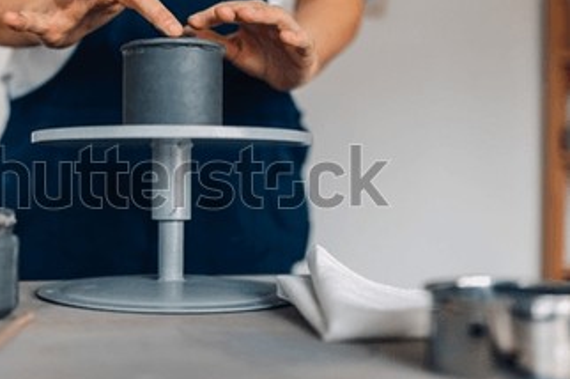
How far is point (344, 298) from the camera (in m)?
0.525
